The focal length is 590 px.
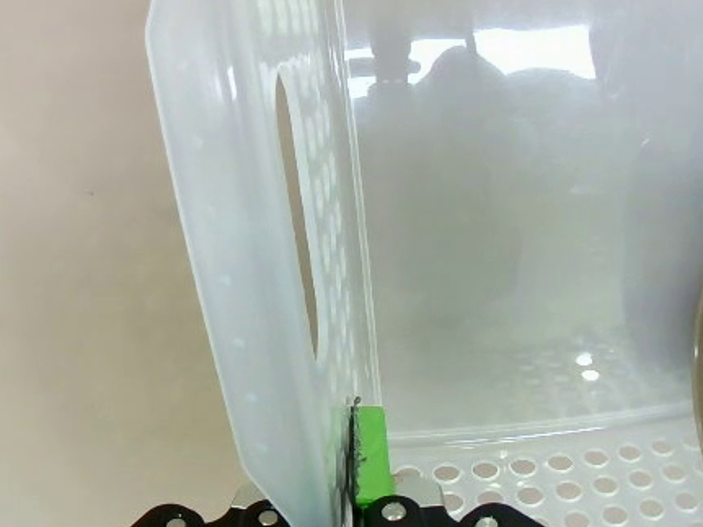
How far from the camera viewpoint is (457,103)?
0.163m

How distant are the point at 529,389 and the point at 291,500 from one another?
119 millimetres

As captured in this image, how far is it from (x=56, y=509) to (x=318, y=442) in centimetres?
20.3

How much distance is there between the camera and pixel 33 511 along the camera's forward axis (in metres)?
0.242

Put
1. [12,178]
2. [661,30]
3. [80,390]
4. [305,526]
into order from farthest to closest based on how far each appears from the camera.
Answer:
[80,390] > [12,178] > [661,30] > [305,526]

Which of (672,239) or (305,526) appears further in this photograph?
(672,239)

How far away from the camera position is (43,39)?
0.156m

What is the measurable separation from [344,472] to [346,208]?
76 mm

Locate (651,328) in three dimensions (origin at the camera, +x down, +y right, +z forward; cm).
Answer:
(2.2, 10.5, 18.7)

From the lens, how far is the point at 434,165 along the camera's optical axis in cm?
17.1

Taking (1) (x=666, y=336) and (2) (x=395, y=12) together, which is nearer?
(2) (x=395, y=12)

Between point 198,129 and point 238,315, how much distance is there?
29 millimetres

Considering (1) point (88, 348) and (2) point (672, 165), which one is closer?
(2) point (672, 165)

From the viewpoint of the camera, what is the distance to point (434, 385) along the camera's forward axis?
0.200 meters

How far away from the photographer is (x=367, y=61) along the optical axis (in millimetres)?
160

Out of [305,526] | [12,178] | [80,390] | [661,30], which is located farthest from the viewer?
[80,390]

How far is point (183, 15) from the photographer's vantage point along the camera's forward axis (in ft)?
0.251

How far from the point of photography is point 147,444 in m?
0.213

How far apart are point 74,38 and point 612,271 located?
0.603ft

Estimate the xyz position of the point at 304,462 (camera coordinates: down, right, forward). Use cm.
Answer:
(3.6, -0.8, 10.3)

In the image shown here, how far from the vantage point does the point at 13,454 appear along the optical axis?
228 mm

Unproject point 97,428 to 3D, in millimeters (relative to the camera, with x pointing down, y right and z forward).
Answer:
(65, -100, 213)

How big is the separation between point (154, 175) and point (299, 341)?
0.095 meters
